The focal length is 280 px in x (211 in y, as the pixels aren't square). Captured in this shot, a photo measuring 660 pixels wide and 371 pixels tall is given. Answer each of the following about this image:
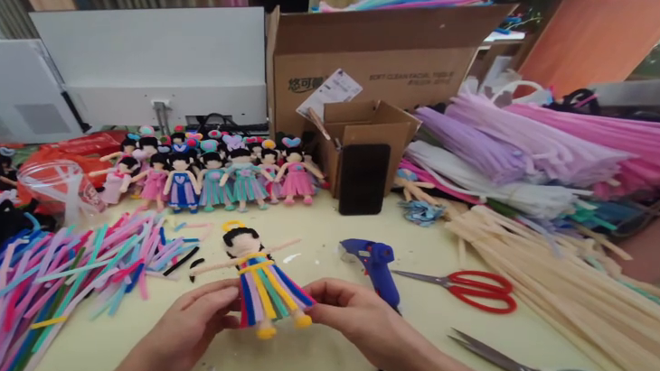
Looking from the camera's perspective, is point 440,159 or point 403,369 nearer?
point 403,369

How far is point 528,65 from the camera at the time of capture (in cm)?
85.1

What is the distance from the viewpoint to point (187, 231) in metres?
0.45

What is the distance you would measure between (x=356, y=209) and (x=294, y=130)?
0.30 m

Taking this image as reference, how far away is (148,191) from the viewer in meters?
0.49

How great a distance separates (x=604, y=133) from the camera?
51.2 centimetres

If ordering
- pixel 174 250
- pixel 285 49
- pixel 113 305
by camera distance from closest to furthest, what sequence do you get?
pixel 113 305 → pixel 174 250 → pixel 285 49

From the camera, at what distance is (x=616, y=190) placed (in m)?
0.48

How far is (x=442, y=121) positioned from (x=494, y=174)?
0.21m

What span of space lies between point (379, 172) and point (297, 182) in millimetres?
149

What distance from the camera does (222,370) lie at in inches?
9.62

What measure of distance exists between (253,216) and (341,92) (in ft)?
1.29

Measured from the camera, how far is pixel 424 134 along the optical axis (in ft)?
2.11

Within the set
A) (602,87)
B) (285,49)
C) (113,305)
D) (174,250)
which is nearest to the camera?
(113,305)

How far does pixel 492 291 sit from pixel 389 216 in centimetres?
21.6

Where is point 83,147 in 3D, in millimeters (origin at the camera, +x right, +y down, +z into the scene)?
(-661, -144, 674)

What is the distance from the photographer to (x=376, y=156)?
0.54 meters

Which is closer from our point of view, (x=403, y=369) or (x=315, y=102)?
(x=403, y=369)

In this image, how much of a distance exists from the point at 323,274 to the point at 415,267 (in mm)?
140

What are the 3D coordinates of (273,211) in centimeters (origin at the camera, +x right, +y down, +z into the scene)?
(-11.0, 6.8, 53.8)

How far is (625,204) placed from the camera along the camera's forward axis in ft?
1.62

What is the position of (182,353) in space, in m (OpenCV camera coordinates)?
(-0.122, 0.189, 0.196)

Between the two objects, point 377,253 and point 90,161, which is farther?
point 90,161
